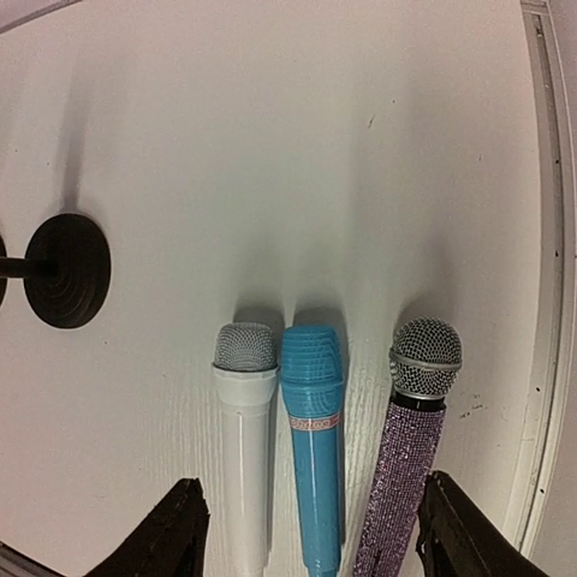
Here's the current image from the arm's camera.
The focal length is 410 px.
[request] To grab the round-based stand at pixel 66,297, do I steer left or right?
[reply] Left.
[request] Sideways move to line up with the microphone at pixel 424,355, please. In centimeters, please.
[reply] 7.3 centimeters right.
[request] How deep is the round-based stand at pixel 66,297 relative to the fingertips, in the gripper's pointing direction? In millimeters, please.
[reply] 238 millimeters.
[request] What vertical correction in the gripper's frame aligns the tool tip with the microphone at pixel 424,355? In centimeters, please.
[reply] 6.2 centimeters down.
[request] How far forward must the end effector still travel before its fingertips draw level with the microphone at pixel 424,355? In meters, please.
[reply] 0.148 meters.
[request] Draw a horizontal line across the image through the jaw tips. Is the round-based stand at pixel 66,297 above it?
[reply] Yes.
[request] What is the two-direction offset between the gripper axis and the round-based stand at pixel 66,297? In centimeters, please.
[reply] 22.3 centimeters left / 6.7 centimeters down.
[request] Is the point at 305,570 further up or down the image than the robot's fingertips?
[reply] Down.
